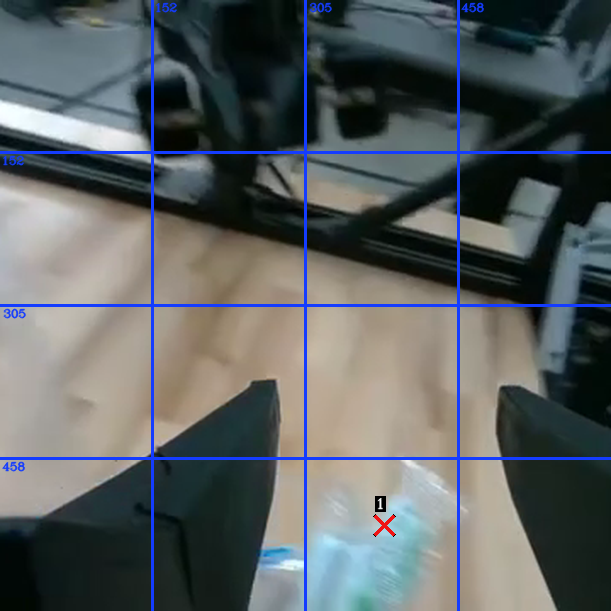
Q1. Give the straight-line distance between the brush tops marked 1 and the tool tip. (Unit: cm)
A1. 29.2 cm

